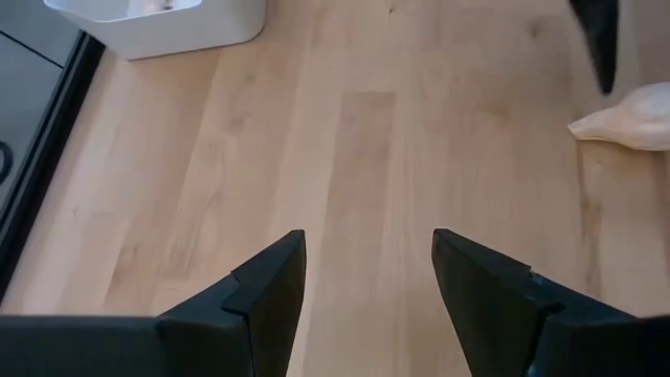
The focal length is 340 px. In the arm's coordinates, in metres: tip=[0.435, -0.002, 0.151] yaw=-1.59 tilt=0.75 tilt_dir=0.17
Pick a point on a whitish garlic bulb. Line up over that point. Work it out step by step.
Whitish garlic bulb: pixel (631, 125)
Spot straight below the gripper: (388, 295)
Error right in the picture ≈ 0.172 m
Error up in the picture ≈ 0.105 m
Picture right, in the arm's axes = (cos(yaw), sin(yaw)) = (cos(-1.59), sin(-1.59)) = (-0.019, -1.000)
Picture up, in the arm's axes = (-sin(yaw), cos(yaw)) = (1.000, -0.019)
Move = error right × picture right + error up × picture up = 0.172 × (-0.019, -1.000) + 0.105 × (1.000, -0.019) = (0.102, -0.174) m
New position = tip + move = (0.435, -0.002) + (0.102, -0.174) = (0.537, -0.176) m
Distance to move = √(0.102² + (-0.174)²) = 0.202 m
Lined up already (within 0.02 m)? 0.202 ≥ 0.02, so no
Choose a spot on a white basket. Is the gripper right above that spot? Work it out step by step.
White basket: pixel (144, 27)
Spot straight below the gripper: (388, 295)
Error right in the picture ≈ -0.222 m
Error up in the picture ≈ 0.251 m
Picture right, in the arm's axes = (cos(yaw), sin(yaw)) = (cos(-1.59), sin(-1.59)) = (-0.019, -1.000)
Picture up, in the arm's axes = (-sin(yaw), cos(yaw)) = (1.000, -0.019)
Move = error right × picture right + error up × picture up = -0.222 × (-0.019, -1.000) + 0.251 × (1.000, -0.019) = (0.255, 0.217) m
New position = tip + move = (0.435, -0.002) + (0.255, 0.217) = (0.690, 0.215) m
Distance to move = √(0.255² + 0.217²) = 0.335 m
Lined up (within 0.02 m)? 0.335 ≥ 0.02, so no
